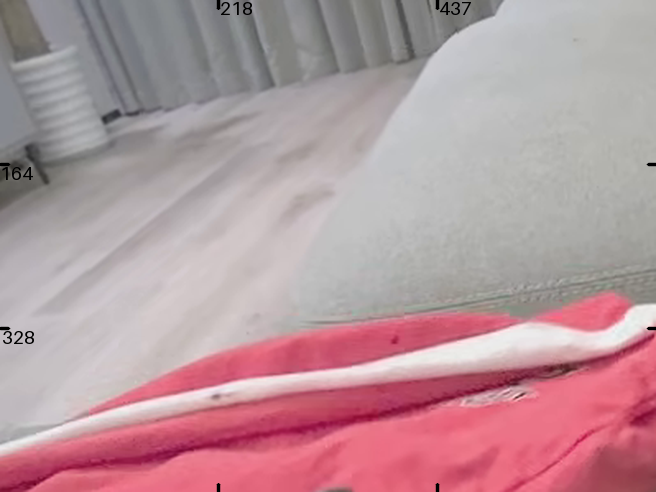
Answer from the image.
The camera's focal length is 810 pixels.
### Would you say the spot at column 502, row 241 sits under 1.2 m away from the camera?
yes

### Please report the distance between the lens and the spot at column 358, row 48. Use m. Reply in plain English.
The picture puts the spot at column 358, row 48 at a depth of 3.74 m.

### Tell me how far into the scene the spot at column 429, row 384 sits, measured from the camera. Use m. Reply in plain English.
Looking through the camera, the spot at column 429, row 384 is about 0.29 m away.

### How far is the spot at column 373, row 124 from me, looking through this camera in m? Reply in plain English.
From the viewpoint of this photo, the spot at column 373, row 124 is 2.69 m away.

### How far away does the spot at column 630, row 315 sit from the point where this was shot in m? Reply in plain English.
By my estimate, the spot at column 630, row 315 is 0.31 m from the camera.

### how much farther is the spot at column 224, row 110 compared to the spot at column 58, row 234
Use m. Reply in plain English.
The depth of the spot at column 224, row 110 exceeds that of the spot at column 58, row 234 by 1.16 m.

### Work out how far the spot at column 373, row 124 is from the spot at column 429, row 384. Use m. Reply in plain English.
The straight-line distance between the spot at column 373, row 124 and the spot at column 429, row 384 is 2.44 m.

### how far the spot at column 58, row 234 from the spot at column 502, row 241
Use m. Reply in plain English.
distance from the spot at column 58, row 234 to the spot at column 502, row 241 is roughly 2.07 m

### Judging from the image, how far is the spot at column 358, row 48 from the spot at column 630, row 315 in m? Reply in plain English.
The distance from the spot at column 358, row 48 to the spot at column 630, row 315 is 3.53 m.

